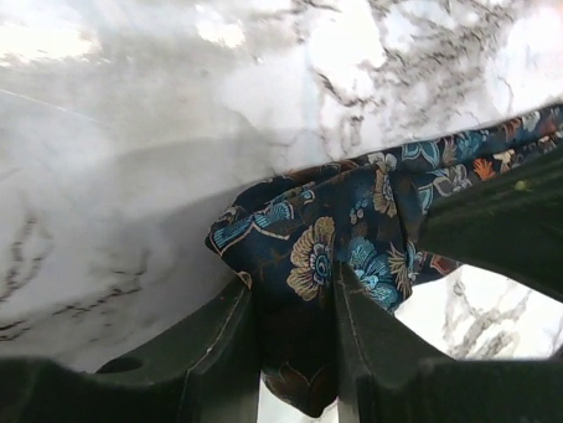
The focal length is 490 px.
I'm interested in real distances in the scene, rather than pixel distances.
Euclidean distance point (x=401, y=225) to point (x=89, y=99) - 112mm
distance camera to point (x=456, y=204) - 145mm
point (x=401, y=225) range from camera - 179mm
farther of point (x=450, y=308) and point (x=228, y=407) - point (x=450, y=308)
